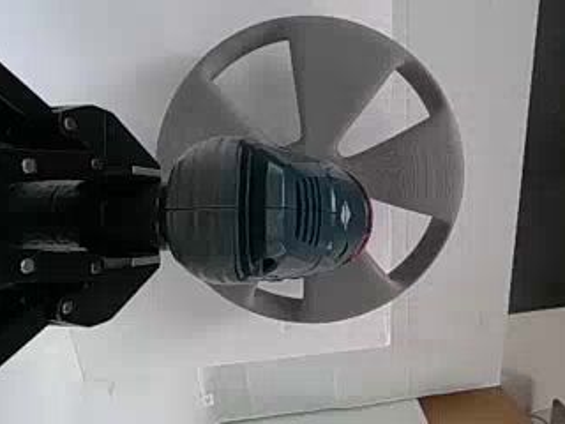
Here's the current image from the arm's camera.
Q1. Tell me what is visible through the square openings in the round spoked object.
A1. The openings are wedge-shaped, showing a pale surface.

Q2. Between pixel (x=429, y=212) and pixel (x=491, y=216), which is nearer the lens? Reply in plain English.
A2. Pixel (x=491, y=216) and pixel (x=429, y=212) differ in depth, and the closer of them is pixel (x=429, y=212).

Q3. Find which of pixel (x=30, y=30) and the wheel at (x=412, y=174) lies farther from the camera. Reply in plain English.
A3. As for pixel (x=30, y=30) and the wheel at (x=412, y=174), the farther away is pixel (x=30, y=30).

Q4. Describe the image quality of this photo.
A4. The photo is low-resolution and slightly soft, with muted colours.

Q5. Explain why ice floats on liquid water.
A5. Ice is less dense than liquid water because its molecules spread out as it freezes.

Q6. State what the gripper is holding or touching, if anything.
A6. A dark, rounded tool-like object

